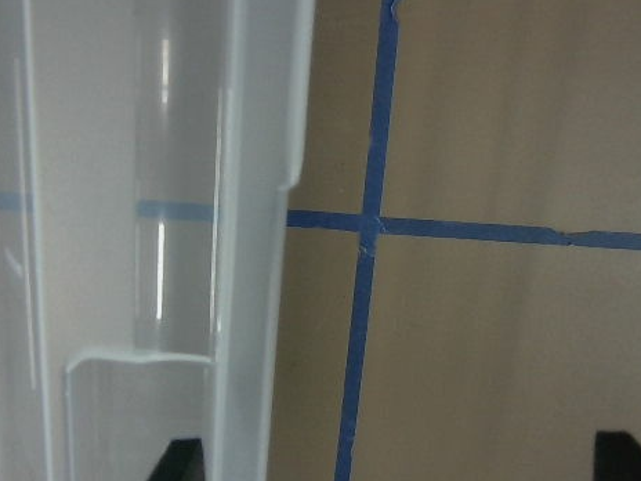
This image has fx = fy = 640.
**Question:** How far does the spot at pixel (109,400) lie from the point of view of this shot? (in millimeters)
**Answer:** 392 millimeters

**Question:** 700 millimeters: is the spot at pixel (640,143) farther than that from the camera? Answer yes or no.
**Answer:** no

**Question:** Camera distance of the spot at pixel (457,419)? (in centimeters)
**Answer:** 40.0 centimeters

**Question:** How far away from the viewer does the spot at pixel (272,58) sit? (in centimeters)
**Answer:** 32.3 centimeters

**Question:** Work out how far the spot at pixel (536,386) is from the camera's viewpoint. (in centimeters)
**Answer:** 39.3 centimeters

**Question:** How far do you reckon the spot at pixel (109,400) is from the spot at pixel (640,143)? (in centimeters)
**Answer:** 33.7 centimeters

